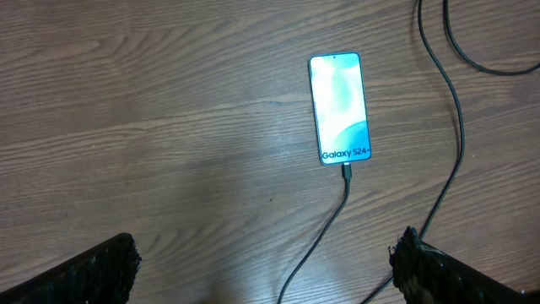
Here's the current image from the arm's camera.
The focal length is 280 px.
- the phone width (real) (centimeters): 7.6
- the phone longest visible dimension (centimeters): 15.6
